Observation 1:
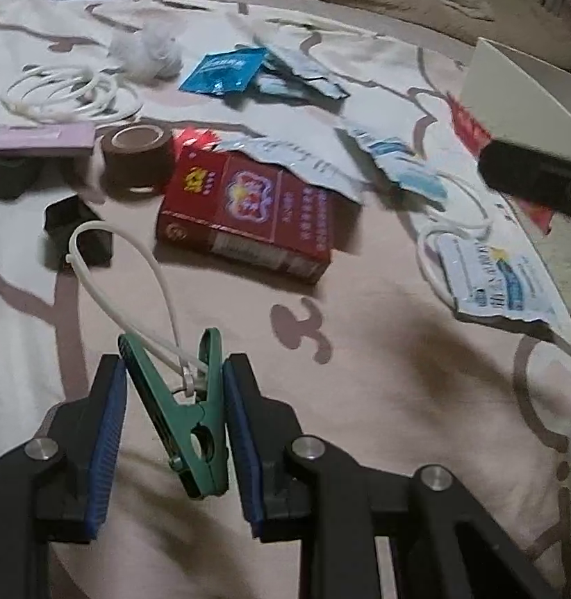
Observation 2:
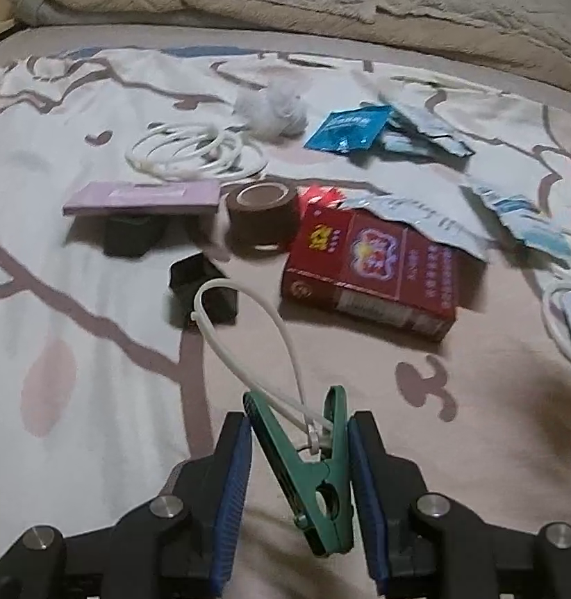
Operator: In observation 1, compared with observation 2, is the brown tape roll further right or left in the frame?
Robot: left
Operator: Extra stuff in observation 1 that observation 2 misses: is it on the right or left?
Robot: right
